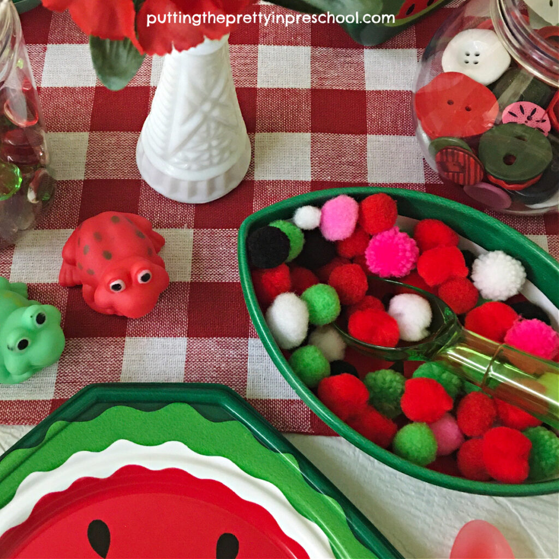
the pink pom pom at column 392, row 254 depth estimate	46.3 cm
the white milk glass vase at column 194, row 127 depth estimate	46.0 cm
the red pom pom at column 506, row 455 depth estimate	42.2 cm
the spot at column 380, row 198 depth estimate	46.0 cm
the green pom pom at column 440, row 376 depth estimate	45.2 cm
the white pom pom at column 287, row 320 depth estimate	44.1 cm
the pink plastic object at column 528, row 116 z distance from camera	46.8 cm
